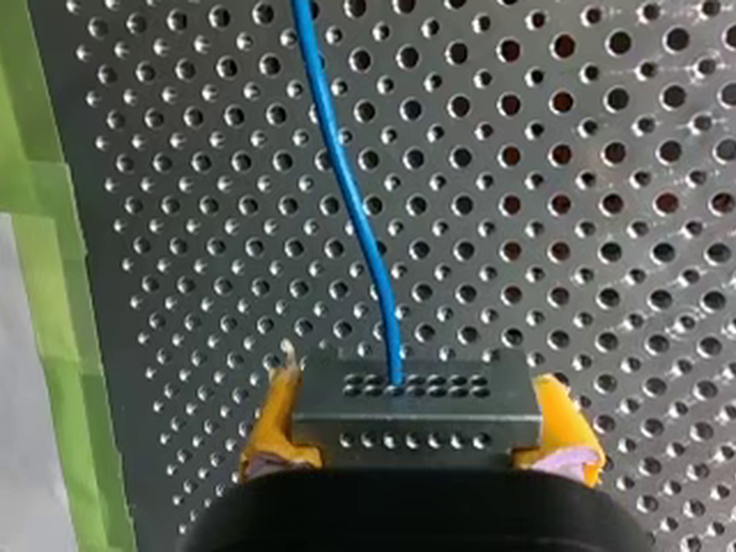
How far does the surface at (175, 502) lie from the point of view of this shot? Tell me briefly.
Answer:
The camera is 403mm from the surface at (175, 502).
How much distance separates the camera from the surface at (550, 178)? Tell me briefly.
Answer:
277mm, roughly.
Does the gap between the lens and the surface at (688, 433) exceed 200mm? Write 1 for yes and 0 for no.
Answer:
1
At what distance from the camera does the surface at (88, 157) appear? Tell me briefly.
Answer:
Estimated at 342mm.
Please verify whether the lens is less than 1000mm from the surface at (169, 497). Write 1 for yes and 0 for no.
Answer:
1
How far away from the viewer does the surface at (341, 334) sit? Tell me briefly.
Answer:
Roughly 333mm from the viewpoint.
